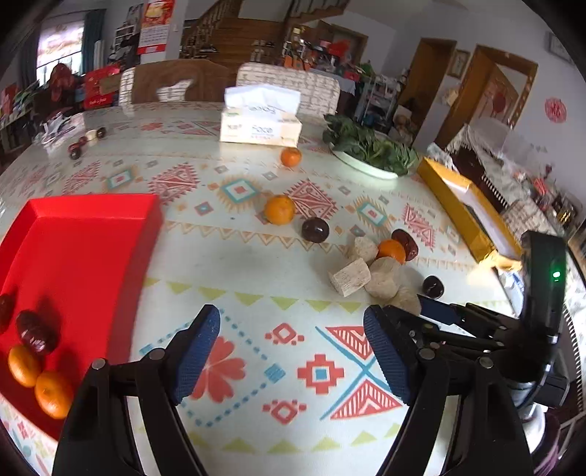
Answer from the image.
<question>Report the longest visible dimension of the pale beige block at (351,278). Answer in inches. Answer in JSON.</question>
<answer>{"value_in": 1.3}</answer>
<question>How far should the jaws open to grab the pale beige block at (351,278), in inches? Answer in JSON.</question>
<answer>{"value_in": 0.9}</answer>
